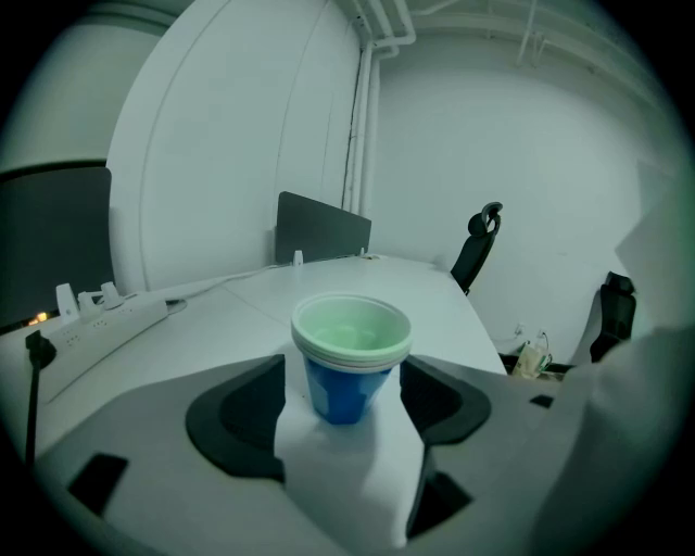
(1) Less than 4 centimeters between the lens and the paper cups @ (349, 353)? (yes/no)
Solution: No.
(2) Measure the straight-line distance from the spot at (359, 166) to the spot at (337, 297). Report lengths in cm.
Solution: About 113.2 centimeters.
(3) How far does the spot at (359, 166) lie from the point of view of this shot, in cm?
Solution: About 95.8 centimeters.
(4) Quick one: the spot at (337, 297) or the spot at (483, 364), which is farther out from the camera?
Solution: The spot at (483, 364).
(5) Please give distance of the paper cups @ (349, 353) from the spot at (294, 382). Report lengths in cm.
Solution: About 11.0 centimeters.
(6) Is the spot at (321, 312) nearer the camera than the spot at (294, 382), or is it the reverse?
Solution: The spot at (321, 312).
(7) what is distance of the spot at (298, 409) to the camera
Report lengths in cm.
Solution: About 10.9 centimeters.
